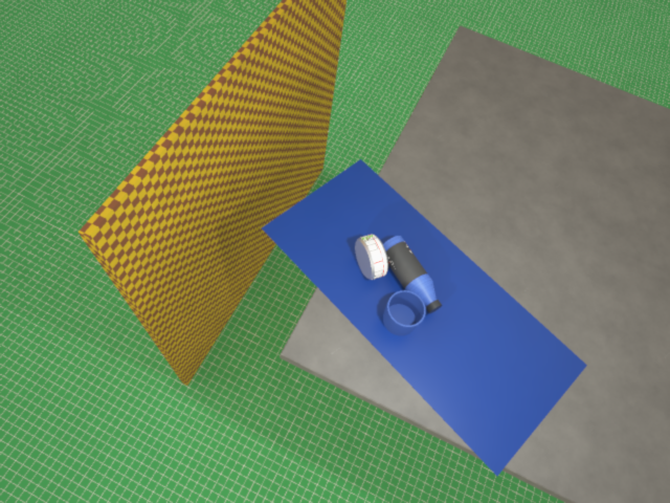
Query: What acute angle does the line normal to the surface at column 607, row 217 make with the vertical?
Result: Around 0°.
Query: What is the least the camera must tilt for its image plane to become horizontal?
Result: Around 29°.
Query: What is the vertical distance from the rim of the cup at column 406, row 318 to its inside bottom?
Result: Around 5.4 centimetres.
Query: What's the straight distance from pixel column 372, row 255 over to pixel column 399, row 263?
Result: Around 7.0 centimetres.
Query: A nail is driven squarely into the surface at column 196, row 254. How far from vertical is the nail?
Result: Around 90°.
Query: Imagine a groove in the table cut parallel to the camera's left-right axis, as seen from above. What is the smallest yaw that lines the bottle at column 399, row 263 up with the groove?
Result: Around 60°.
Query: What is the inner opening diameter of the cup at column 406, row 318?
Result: Around 6.6 centimetres.
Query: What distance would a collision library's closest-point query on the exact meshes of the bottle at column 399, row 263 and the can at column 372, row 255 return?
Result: Around 1.1 centimetres.
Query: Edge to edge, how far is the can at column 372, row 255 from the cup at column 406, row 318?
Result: Around 4.8 centimetres.
